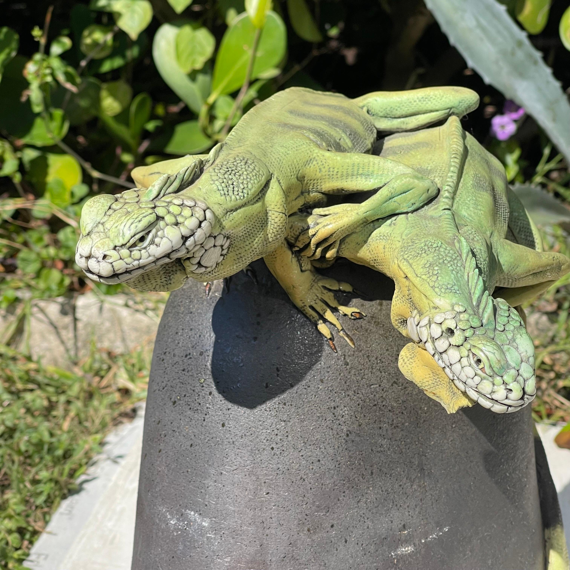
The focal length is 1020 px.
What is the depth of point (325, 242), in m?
0.836
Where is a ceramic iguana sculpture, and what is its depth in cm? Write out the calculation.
Location: (261, 192)
Edges: (81, 266), (477, 101)
Apparent size = √((477 - 81)² + (266 - 101)²) = 429 px
True size ≈ 34.0 cm
Distance = focal length · true size / apparent size = 1020 · 34.0 / 429 = 80.8 cm
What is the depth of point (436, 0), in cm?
110.7
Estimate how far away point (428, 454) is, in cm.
91.0
